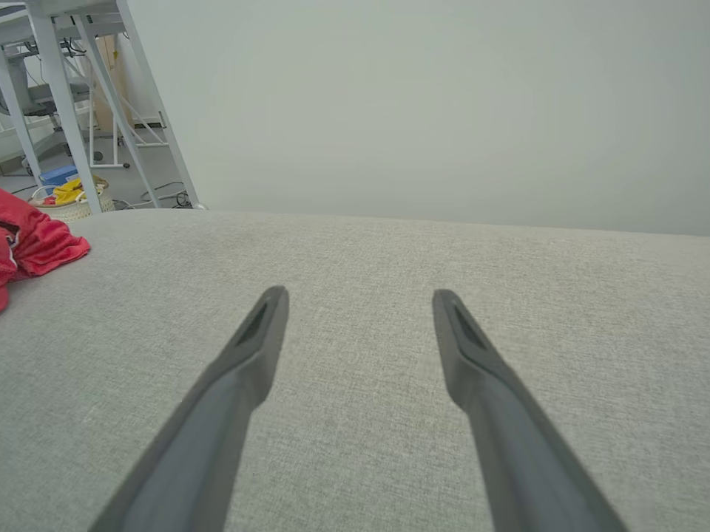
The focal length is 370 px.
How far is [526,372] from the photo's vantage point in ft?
0.747

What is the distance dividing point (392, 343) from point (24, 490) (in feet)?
0.797

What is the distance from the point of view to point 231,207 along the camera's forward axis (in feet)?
2.726

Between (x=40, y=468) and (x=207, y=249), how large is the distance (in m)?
0.242

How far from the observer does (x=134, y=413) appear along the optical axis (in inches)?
9.16

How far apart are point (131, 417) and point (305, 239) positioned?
0.233 m

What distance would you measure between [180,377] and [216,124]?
0.604m

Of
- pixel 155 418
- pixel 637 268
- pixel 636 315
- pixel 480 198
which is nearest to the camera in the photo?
pixel 155 418

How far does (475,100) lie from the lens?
529 mm

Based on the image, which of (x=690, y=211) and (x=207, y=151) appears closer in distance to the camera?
(x=690, y=211)

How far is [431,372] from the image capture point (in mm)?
234

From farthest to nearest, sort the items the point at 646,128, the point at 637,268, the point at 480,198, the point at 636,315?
the point at 480,198 > the point at 646,128 > the point at 637,268 > the point at 636,315

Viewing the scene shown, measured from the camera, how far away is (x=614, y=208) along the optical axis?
54.5 centimetres

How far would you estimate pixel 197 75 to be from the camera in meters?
0.666

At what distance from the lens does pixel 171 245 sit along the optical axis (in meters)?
0.420

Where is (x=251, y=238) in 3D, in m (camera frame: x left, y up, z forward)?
(0.120, 0.032, 0.419)

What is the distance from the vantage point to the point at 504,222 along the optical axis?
61.6 cm

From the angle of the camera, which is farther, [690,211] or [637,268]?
[690,211]

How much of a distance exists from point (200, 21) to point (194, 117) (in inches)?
7.15

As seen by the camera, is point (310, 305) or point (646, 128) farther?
point (646, 128)

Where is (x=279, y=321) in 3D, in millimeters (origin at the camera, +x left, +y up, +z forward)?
(20, -15, 96)

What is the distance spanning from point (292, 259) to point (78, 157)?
1.132m

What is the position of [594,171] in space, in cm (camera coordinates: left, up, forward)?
(-34.9, 13.7, 52.7)
